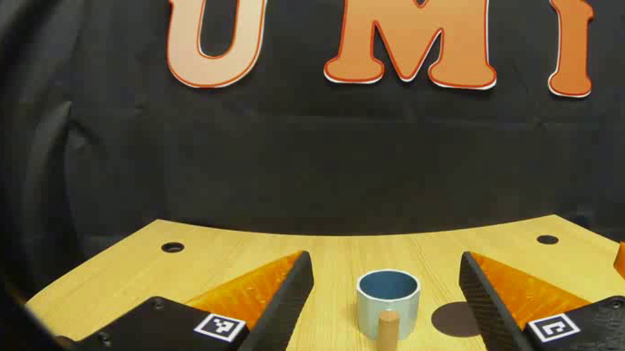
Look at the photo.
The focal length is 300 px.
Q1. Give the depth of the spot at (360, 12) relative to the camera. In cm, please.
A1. Estimated at 48.9 cm.

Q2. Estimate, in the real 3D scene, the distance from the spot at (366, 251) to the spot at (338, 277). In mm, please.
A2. It comes to 110 mm.

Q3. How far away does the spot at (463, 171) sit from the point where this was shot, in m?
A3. Somewhere near 0.572 m.

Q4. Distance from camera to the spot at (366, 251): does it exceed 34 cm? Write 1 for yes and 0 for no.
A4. 1

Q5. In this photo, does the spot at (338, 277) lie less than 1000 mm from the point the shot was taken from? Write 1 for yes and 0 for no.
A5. 1

